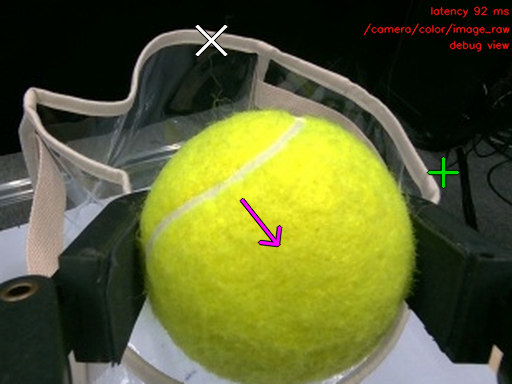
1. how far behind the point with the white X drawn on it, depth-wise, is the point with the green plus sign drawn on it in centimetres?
120.8 cm
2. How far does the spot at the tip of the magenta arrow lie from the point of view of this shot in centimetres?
6.6 cm
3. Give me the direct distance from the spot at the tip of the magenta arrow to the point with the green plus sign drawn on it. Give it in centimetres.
161.9 cm
